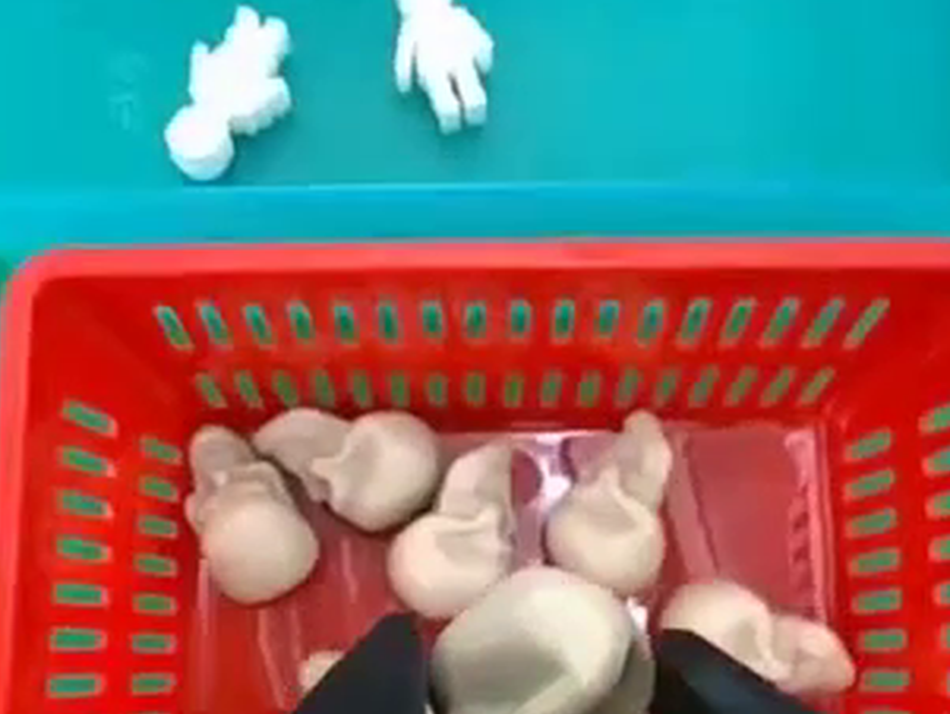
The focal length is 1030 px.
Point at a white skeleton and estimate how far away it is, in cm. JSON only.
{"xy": [446, 42], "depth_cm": 20.6}
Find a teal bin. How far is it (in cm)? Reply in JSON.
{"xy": [768, 80], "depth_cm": 21.2}
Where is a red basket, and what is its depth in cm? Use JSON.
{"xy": [872, 342], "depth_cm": 16.8}
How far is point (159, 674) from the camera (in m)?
0.179
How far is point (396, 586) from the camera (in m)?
0.181
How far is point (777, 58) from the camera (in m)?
0.212
